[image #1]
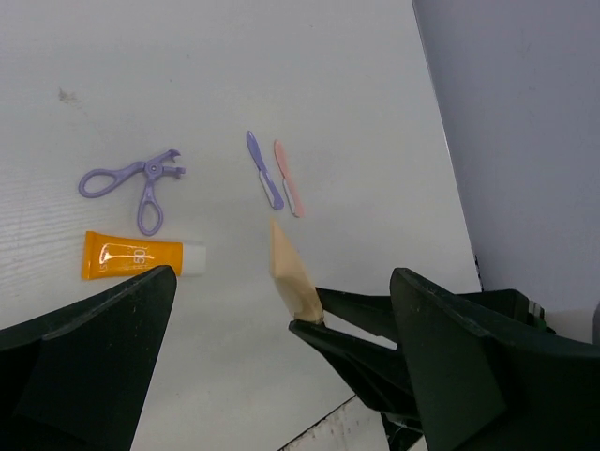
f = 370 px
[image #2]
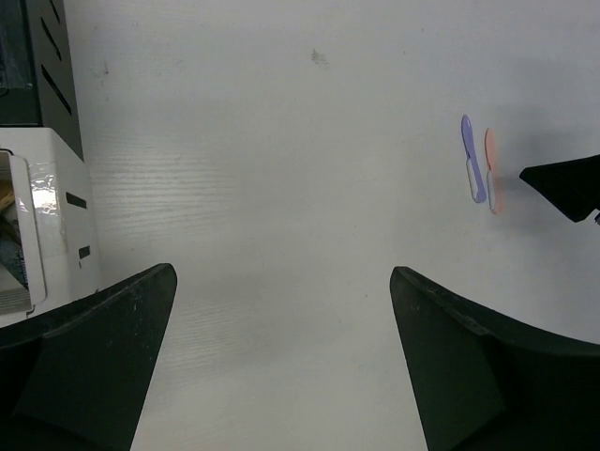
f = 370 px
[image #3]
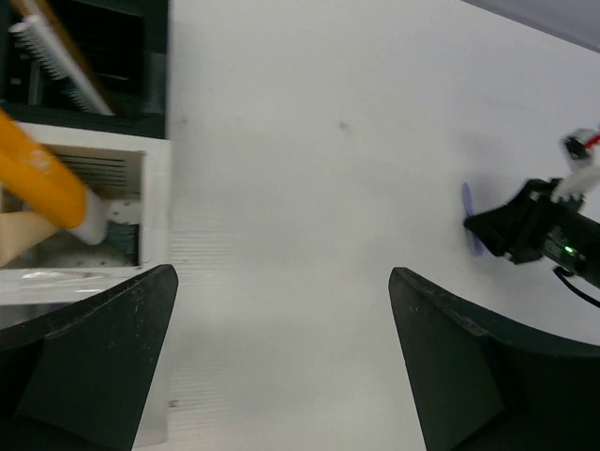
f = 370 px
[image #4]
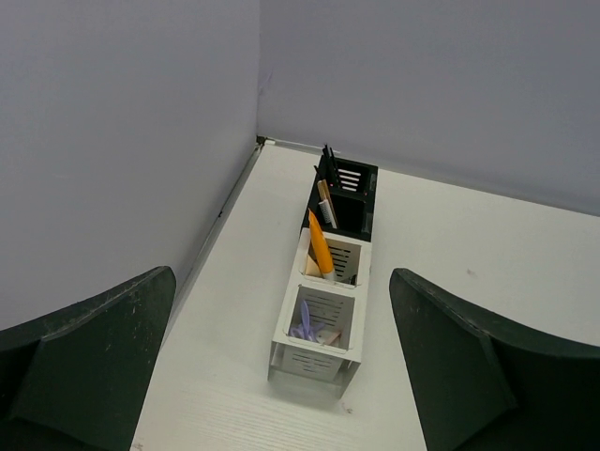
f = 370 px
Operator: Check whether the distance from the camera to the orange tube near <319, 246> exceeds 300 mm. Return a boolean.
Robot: True
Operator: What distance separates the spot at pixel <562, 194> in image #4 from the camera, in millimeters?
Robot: 852 mm
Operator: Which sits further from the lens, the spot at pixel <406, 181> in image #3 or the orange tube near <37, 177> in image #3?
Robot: The spot at pixel <406, 181> in image #3
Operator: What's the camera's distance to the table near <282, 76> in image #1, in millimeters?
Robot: 496 mm
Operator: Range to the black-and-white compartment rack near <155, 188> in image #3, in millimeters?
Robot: 231 mm
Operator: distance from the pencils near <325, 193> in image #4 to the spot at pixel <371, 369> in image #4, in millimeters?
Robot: 278 mm
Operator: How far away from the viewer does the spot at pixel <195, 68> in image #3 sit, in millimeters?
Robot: 391 mm
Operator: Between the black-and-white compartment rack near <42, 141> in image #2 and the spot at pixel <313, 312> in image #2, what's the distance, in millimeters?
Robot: 263 mm
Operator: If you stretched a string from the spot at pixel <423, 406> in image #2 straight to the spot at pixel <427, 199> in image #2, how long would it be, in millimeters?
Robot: 326 mm
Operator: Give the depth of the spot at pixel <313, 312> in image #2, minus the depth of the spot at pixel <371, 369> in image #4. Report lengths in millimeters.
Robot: -187 mm
